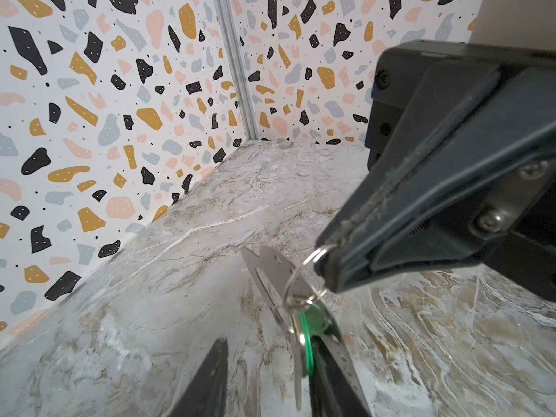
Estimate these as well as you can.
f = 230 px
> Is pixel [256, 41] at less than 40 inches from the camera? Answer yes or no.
Yes
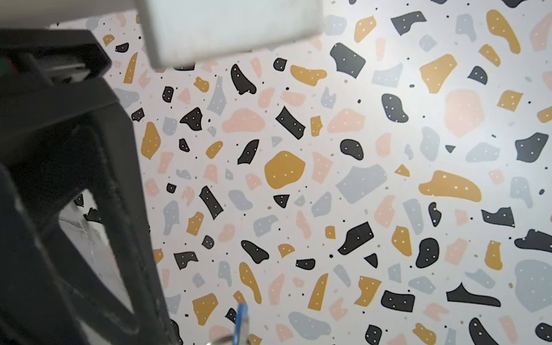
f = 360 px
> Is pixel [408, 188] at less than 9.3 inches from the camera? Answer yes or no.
No
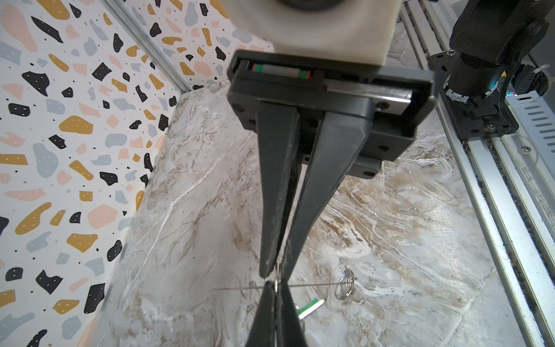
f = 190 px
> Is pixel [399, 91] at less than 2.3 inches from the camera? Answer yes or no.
No
